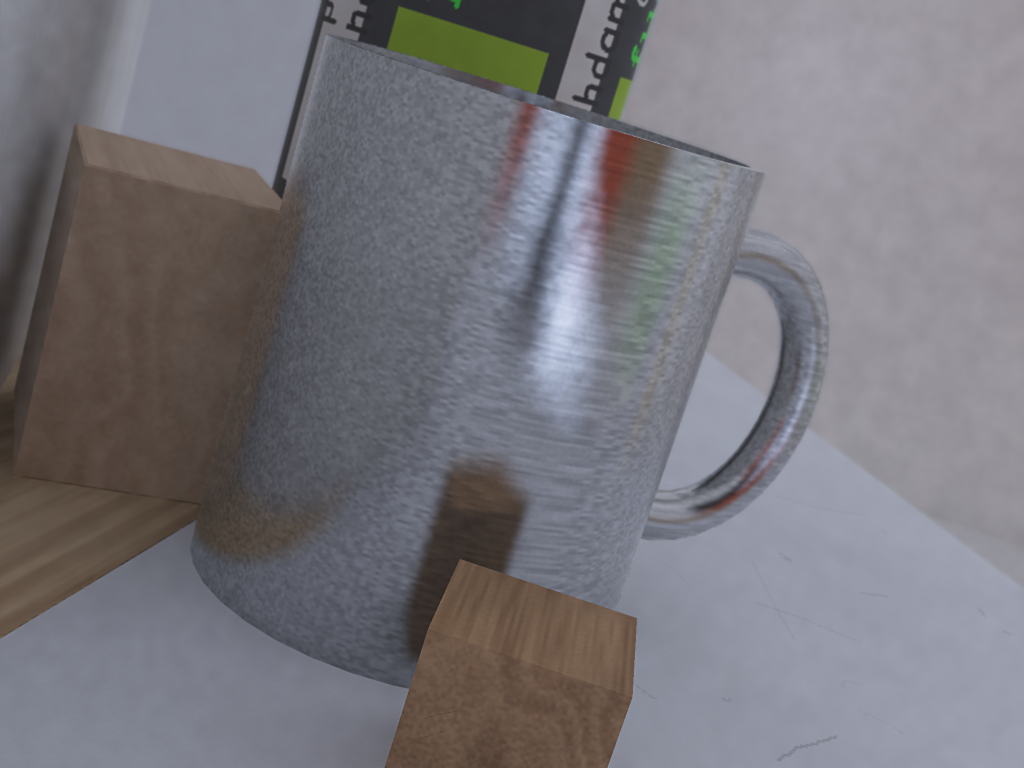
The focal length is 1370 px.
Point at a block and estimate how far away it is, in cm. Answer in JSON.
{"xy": [139, 317], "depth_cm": 24.7}
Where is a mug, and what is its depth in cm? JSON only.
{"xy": [481, 357], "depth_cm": 20.4}
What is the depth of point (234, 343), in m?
0.255
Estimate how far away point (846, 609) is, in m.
0.322
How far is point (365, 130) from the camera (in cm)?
20.6
